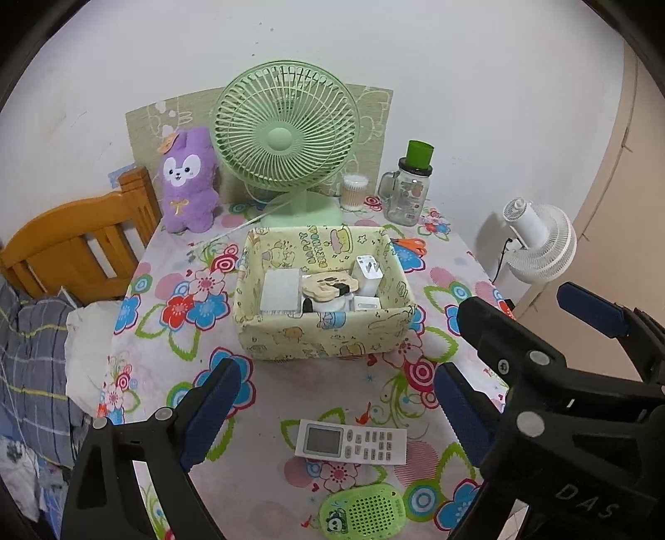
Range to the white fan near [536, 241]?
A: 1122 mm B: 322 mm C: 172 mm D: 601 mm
D
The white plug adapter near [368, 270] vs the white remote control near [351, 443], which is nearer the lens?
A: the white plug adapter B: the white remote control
B
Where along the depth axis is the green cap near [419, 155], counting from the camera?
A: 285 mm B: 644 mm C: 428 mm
C
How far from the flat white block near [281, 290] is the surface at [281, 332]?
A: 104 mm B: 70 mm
A
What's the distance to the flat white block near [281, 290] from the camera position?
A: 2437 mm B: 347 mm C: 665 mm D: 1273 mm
B
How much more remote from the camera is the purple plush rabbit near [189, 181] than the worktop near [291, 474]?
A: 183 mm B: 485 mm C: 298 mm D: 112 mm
A
